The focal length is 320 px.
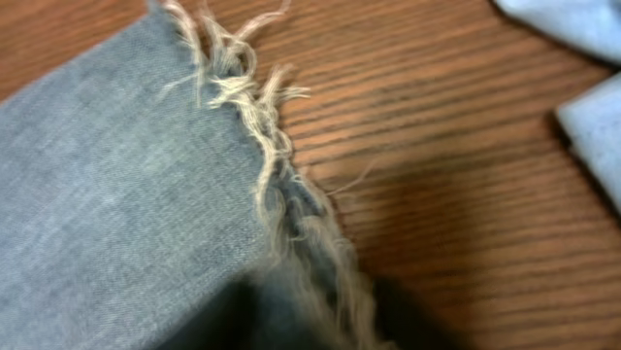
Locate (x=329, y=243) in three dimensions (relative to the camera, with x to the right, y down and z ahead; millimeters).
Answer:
(6, 21, 93)

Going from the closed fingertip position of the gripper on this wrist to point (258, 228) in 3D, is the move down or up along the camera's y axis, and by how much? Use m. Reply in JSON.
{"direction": "up", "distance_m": 0.018}

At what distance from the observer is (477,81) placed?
0.10 meters

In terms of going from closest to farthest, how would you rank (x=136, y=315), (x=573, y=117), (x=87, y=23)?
(x=573, y=117) < (x=136, y=315) < (x=87, y=23)

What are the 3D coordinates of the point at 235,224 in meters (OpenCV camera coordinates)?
(-0.023, 0.016, 0.101)

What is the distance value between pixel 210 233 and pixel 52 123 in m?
0.08

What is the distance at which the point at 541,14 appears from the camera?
0.09 metres

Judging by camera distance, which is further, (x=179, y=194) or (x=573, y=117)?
(x=179, y=194)

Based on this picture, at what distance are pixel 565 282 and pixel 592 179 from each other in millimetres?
30

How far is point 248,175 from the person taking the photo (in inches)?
4.00

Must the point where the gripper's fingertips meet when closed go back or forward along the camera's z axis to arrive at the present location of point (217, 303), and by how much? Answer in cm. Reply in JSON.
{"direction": "back", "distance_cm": 2.1}

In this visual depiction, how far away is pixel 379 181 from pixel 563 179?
52 millimetres

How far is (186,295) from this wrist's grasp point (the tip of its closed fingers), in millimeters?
40

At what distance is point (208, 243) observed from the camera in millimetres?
102

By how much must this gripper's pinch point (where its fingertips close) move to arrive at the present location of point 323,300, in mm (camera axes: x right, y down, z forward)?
(5, 2, -3)

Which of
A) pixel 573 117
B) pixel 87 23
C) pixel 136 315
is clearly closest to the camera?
pixel 573 117

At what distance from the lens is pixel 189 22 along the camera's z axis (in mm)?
115

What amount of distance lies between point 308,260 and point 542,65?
0.09 metres

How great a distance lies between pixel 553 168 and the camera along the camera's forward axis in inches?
3.58

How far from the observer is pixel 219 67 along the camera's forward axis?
0.11 metres

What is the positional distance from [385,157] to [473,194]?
2.8cm

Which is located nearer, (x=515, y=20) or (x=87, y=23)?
(x=515, y=20)

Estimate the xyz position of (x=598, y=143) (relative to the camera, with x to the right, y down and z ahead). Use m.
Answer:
(0.077, -0.008, 0.083)

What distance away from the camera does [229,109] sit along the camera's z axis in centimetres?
10.5

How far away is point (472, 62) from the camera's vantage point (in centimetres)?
9.7

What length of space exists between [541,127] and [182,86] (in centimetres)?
11.5
